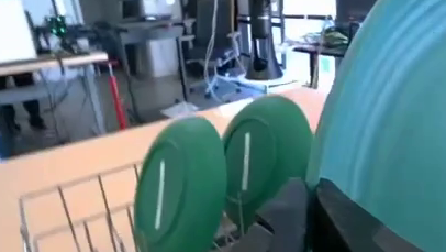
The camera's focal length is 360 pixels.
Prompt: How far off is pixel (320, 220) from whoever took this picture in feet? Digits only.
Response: 0.3

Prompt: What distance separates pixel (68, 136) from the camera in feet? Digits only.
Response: 11.0

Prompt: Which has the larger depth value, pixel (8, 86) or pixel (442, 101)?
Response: pixel (8, 86)

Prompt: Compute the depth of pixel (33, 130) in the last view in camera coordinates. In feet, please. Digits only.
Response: 10.7

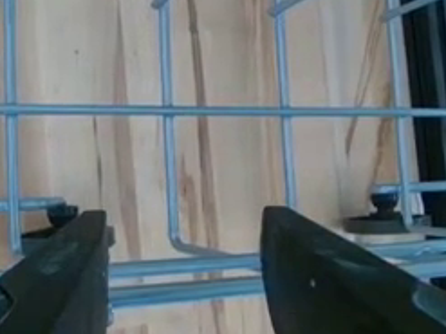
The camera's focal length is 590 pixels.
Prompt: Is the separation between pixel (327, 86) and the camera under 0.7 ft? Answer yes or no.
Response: No

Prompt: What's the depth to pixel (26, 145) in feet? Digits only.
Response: 0.9

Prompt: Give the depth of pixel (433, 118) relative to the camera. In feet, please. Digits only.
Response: 1.3

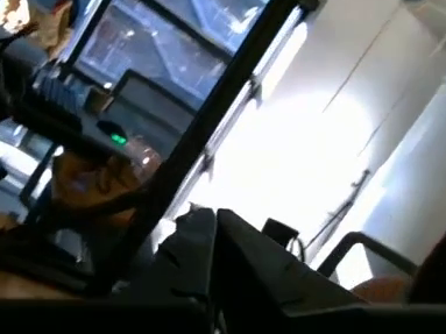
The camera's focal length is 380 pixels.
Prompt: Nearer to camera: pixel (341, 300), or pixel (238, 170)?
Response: pixel (341, 300)

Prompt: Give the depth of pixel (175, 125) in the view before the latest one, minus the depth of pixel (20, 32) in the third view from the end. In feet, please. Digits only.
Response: -8.3

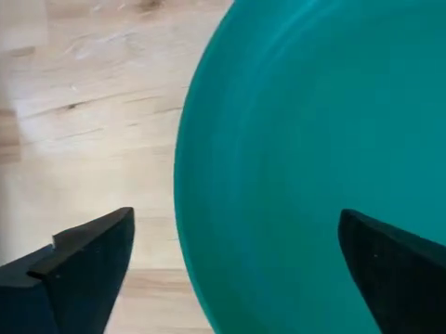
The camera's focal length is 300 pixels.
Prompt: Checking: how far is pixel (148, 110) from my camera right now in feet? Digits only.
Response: 0.7

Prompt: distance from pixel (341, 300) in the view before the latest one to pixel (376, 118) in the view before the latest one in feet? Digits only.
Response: 11.0

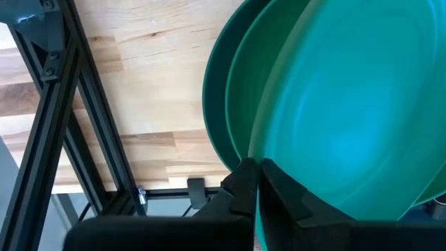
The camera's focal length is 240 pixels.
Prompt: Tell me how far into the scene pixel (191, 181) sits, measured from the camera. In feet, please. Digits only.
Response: 1.1

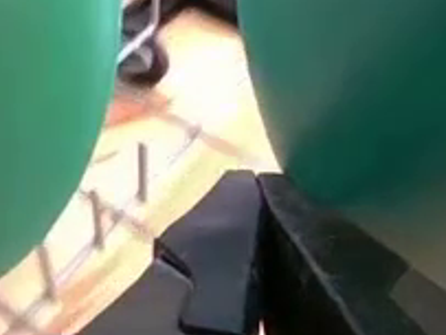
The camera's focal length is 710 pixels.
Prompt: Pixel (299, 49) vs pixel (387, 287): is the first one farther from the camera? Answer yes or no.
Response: Yes

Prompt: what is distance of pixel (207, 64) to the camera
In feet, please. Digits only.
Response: 1.6

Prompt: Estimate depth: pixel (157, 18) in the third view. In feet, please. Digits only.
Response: 7.7

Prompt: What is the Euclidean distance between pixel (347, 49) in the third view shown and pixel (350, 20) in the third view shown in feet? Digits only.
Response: 0.7

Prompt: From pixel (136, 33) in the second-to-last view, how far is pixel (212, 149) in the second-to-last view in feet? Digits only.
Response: 0.6

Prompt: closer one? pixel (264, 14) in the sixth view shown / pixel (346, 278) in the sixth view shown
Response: pixel (346, 278) in the sixth view shown

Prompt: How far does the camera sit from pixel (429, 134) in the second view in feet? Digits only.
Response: 1.3

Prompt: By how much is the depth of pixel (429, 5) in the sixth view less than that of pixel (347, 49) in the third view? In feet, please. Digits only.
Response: 9.4

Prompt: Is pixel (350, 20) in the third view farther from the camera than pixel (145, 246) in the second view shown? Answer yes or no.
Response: Yes

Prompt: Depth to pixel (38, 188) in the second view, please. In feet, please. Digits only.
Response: 0.9

